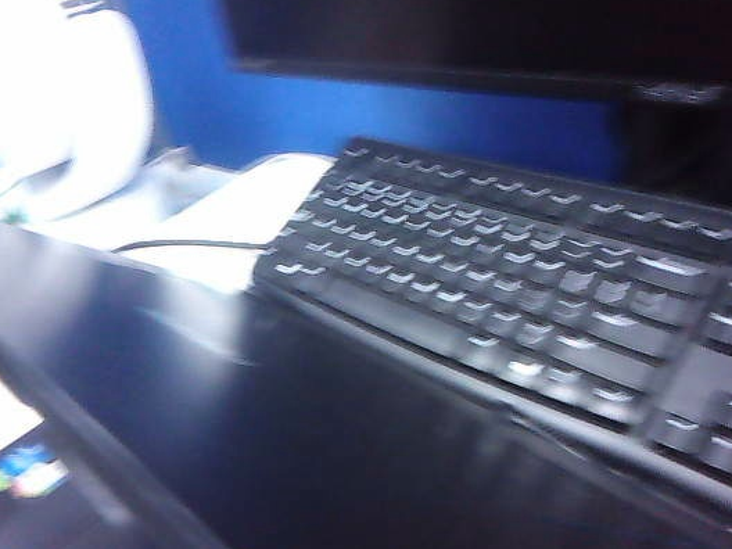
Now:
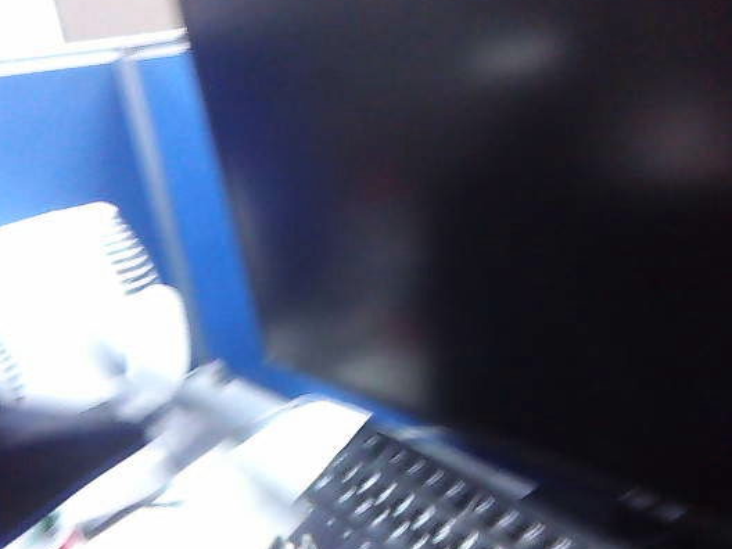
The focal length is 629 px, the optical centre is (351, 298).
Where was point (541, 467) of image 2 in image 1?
[554, 91]
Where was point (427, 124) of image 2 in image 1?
out of view
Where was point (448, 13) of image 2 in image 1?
out of view
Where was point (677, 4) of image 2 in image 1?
out of view
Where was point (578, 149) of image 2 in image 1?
out of view
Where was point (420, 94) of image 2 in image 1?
out of view
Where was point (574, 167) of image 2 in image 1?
out of view
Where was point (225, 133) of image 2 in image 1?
out of view
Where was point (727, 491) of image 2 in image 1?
out of view
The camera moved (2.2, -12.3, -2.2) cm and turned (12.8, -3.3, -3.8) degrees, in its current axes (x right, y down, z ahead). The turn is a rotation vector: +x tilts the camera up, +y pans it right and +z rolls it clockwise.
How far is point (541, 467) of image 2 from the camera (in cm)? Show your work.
Match in image 1: (554, 91)
Lens distortion: small
Without the rotation = (554, 91) rotated by (-12.8, 3.3, 3.8) degrees = (593, 250)
Shift in y = 250 - 467 = -217 px
Pixels from centre = 250 - 298 = -48 px
Depth = (focal length * move down - pixels from centre * move ahead) / shift = (629 * (-12.3) - (-48) * (-2.2)) / (-217) = (-7736.7 - 105.6) / (-217) = -7842.3 / (-217) = 36.1 cm
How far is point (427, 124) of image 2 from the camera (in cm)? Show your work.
Match in image 1: out of view, so can't triangulate
Depth ≈ 31.9 cm
